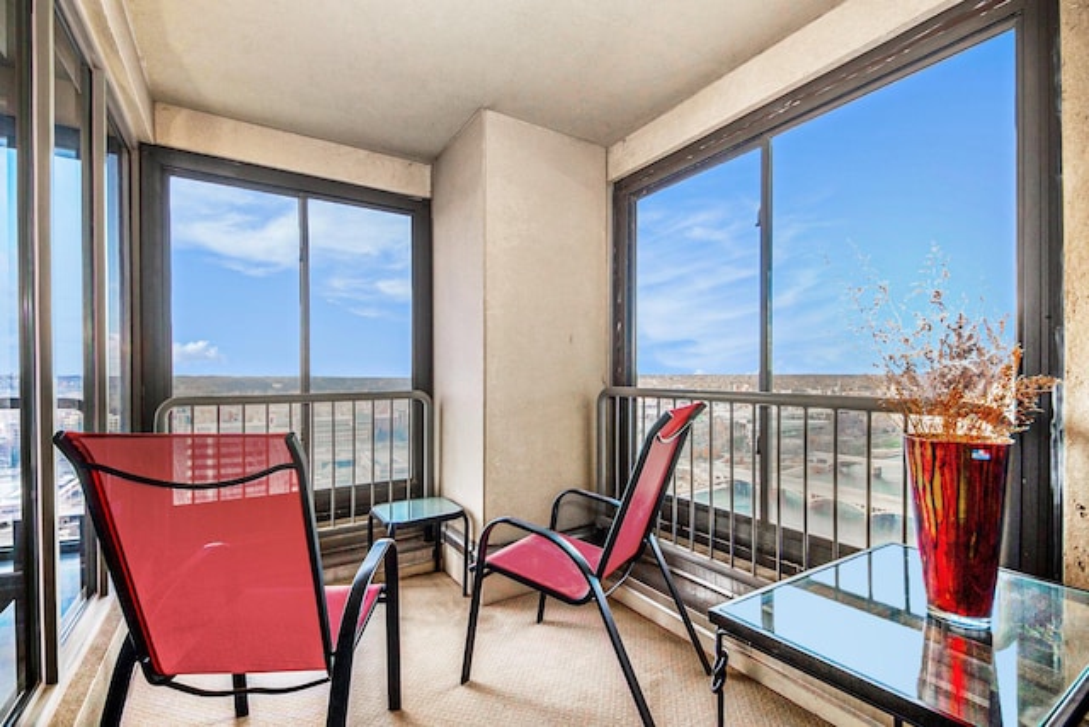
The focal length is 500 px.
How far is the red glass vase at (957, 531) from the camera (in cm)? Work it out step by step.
Opposite edges: (960, 438), (945, 620)
Physical span ~ 35.8 cm
Apparent span = sqrt((960 - 945)**2 + (620 - 438)**2) = 183 px
Distance = focal length * physical span / apparent span = 500 * 35.8 / 183 = 97.8 cm
